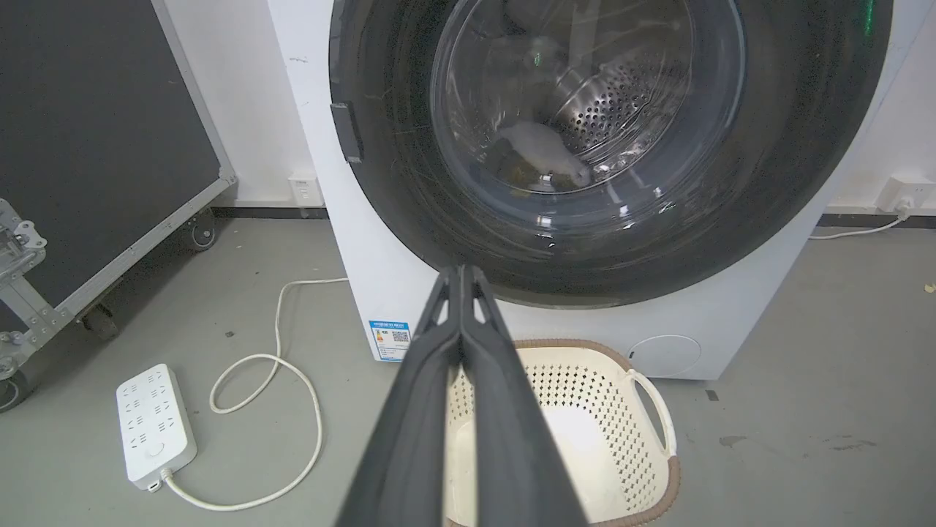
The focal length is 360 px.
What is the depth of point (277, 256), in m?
1.02
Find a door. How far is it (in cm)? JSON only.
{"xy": [381, 190], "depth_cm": 41.0}
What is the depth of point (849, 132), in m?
0.29
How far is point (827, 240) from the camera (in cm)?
91.6
